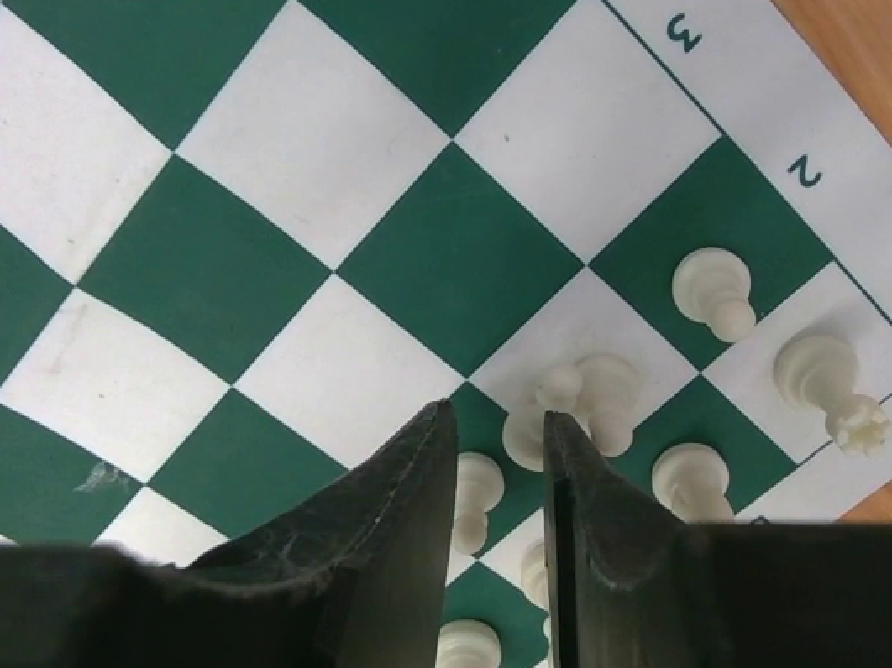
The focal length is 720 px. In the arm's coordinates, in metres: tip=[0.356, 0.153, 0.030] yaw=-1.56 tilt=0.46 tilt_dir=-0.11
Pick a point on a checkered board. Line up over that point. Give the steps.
Checkered board: at (262, 185)
Spot straight below the gripper: (495, 388)
Gap right in the image: about -0.044 m
Gap up in the image: about 0.047 m
Image right, in the arm's axes = (cos(yaw), sin(yaw)) = (cos(-1.56), sin(-1.56)) = (0.011, -1.000)
Image up, in the arm's axes = (-sin(yaw), cos(yaw)) = (1.000, 0.011)
Move = gap right * image right + gap up * image up = -0.044 * (0.011, -1.000) + 0.047 * (1.000, 0.011) = (0.047, 0.045) m
Goal = tip + move = (0.356, 0.153) + (0.047, 0.045) = (0.403, 0.198) m
Length of the move = sqrt(0.047^2 + 0.045^2) = 0.065 m
Lined up before moving (within 0.02 m)? 0.065 >= 0.02, so no
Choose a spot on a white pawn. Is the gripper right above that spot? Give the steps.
White pawn: at (713, 274)
Spot straight below the gripper: (495, 388)
Gap right in the image: about 0.044 m
Gap up in the image: about 0.030 m
Image right, in the arm's axes = (cos(yaw), sin(yaw)) = (cos(-1.56), sin(-1.56)) = (0.011, -1.000)
Image up, in the arm's axes = (-sin(yaw), cos(yaw)) = (1.000, 0.011)
Move = gap right * image right + gap up * image up = 0.044 * (0.011, -1.000) + 0.030 * (1.000, 0.011) = (0.030, -0.044) m
Goal = tip + move = (0.356, 0.153) + (0.030, -0.044) = (0.386, 0.109) m
Length of the move = sqrt(0.030^2 + (-0.044)^2) = 0.053 m
Lined up (within 0.02 m)? 0.053 >= 0.02, so no
